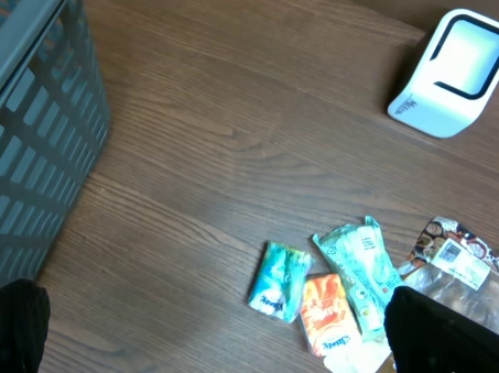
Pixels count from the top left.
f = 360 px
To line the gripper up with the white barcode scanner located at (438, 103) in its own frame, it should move 261 mm right and 33 mm down.
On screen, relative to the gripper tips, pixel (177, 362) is lower.
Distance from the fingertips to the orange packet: 332 mm.
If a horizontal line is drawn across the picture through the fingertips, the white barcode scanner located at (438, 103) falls above it.
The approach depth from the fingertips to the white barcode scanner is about 336 mm.
